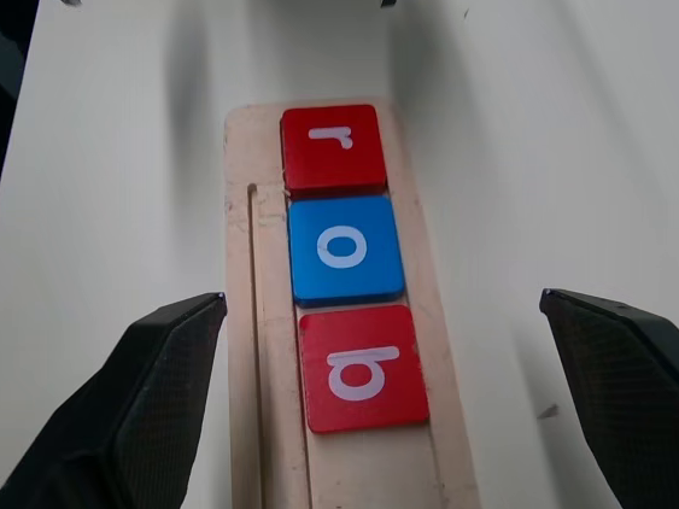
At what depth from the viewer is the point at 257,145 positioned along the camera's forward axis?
0.465 ft

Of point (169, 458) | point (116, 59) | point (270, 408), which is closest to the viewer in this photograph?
point (169, 458)

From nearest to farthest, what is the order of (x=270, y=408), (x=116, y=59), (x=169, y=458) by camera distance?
1. (x=169, y=458)
2. (x=270, y=408)
3. (x=116, y=59)

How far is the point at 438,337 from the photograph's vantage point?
12.3cm

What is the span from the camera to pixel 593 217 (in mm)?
142

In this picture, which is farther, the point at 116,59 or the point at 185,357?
the point at 116,59

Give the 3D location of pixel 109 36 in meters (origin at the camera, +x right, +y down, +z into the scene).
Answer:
(-0.079, -0.075, 0.163)

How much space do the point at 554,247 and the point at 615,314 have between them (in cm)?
6.3

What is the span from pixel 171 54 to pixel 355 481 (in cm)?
14.4

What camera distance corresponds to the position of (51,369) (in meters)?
0.121

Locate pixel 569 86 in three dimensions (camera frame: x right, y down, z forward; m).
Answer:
(0.078, -0.057, 0.161)

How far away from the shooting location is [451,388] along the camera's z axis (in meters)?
0.119

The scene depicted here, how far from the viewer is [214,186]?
141 millimetres

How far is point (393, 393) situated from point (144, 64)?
133 mm

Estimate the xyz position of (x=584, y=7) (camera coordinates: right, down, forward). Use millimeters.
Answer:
(91, -91, 176)

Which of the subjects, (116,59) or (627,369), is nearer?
(627,369)

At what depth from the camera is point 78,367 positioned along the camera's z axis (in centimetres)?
12.2

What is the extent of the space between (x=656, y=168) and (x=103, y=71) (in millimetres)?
182

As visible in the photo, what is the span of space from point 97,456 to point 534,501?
0.101 metres

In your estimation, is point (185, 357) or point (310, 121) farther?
point (310, 121)

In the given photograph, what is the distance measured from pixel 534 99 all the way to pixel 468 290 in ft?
0.240

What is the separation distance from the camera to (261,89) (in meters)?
0.155

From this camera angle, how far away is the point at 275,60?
0.160 m
